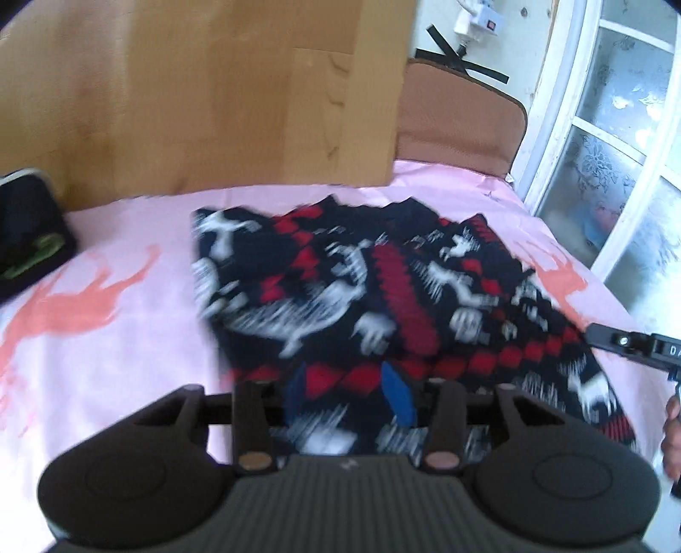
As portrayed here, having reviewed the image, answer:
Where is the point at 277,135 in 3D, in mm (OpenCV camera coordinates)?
(-100, -222, 413)

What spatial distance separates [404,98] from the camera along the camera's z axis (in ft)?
1.406

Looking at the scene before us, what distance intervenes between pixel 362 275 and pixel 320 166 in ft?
0.924

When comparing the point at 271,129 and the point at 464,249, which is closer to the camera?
the point at 464,249

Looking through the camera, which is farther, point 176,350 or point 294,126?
point 294,126

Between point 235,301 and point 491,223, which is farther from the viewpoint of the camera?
point 491,223

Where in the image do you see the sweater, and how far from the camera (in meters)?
[383, 289], 0.243 meters

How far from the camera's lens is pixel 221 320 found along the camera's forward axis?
0.210m

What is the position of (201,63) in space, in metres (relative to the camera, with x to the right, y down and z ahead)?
(-0.190, -0.294, 0.300)

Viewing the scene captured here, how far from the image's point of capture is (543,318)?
27.7cm

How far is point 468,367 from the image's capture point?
0.736 ft

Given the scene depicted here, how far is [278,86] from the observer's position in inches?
14.35

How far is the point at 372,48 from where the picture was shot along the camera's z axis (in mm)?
363

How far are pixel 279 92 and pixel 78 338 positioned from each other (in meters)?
0.382

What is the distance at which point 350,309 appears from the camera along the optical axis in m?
0.244

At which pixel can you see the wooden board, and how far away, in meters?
(192, 94), 0.325 meters

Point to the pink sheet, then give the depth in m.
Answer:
[128, 340], 0.194 m

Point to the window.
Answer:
(617, 128)

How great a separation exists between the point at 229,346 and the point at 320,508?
16.7 cm

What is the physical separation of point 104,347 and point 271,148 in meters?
0.353

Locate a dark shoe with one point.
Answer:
(30, 238)

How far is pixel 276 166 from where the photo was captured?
1.450 feet
